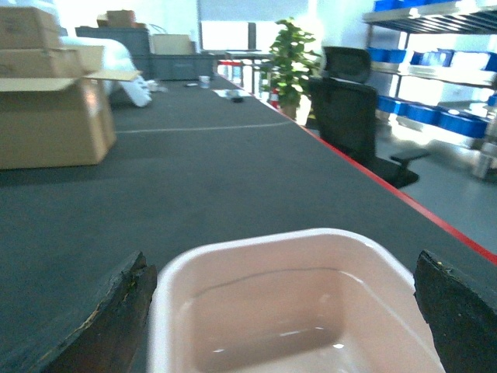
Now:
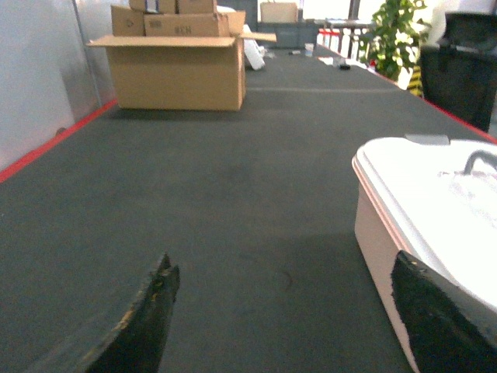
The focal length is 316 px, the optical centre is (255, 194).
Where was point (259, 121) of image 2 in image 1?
[120, 177]
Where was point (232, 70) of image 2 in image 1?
[79, 117]
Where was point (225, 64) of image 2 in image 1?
[67, 111]
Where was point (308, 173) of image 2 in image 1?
[160, 255]
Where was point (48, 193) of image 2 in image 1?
out of view
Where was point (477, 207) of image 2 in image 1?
out of view
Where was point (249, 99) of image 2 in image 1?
[119, 145]
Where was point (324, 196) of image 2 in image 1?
hidden
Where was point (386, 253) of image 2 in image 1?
out of view
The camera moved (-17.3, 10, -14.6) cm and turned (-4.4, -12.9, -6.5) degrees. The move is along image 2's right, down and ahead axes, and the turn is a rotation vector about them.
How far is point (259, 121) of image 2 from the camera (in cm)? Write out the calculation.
Match in image 1: (120, 177)
Lens distortion: small
Corrected for the turn = (120, 177) rotated by (4.4, 12.9, 6.5) degrees = (201, 144)
Disparity in x = 201 − 259 = -58 px
Pixels from centre = 201 − 255 = -54 px
Depth = (focal length × move right − pixels from centre × move ahead) ÷ disparity = (316 × (-17.3) − (-54) × (-14.6)) ÷ (-58) = (-5466.8 − 788.4) ÷ (-58) = -6255.2 ÷ (-58) = 107.8 cm
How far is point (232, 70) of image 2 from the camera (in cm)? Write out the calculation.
Match in image 1: (79, 117)
Lens distortion: small
Corrected for the turn = (79, 117) rotated by (4.4, 12.9, 6.5) degrees = (170, 84)
Disparity in x = 170 − 232 = -62 px
Pixels from centre = 170 − 255 = -85 px
Depth = (focal length × move right − pixels from centre × move ahead) ÷ disparity = (316 × (-17.3) − (-85) × (-14.6)) ÷ (-62) = (-5466.8 − 1241) ÷ (-62) = -6707.8 ÷ (-62) = 108.2 cm
